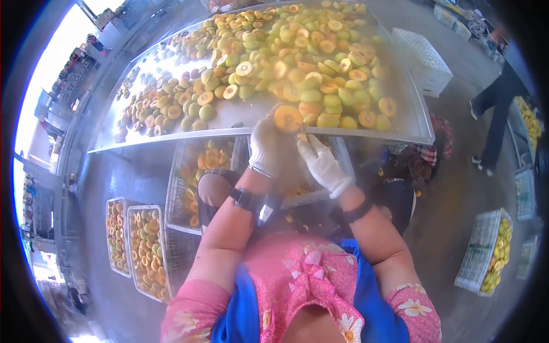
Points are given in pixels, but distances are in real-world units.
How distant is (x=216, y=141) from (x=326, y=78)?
55.6cm

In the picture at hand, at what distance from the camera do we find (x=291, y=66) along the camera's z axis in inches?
21.04

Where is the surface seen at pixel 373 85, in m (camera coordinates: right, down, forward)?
(0.307, -0.303, 0.474)

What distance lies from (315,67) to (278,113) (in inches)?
11.56

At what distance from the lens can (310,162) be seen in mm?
338

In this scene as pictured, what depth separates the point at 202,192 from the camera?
1.394 feet

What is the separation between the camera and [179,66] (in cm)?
76.3

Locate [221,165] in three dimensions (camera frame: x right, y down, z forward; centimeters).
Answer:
(-25.5, -4.1, 71.4)

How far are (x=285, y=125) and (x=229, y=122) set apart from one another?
0.268 meters

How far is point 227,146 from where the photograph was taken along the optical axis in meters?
0.776

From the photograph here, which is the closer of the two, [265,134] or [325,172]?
[325,172]

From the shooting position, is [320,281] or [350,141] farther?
[350,141]

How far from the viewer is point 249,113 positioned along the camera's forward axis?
1.833 ft

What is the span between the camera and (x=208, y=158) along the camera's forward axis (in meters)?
0.692

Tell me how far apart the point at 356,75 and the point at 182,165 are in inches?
34.29

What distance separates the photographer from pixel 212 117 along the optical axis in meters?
0.574

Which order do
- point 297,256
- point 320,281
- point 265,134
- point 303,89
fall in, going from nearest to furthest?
1. point 320,281
2. point 297,256
3. point 265,134
4. point 303,89

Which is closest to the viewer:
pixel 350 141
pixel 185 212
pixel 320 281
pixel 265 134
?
pixel 320 281

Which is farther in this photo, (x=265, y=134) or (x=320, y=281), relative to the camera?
(x=265, y=134)

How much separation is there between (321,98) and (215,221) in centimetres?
42.6

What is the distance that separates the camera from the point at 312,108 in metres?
0.484

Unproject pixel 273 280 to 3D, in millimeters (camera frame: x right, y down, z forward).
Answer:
(-12, 145, 213)

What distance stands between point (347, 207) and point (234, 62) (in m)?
0.673
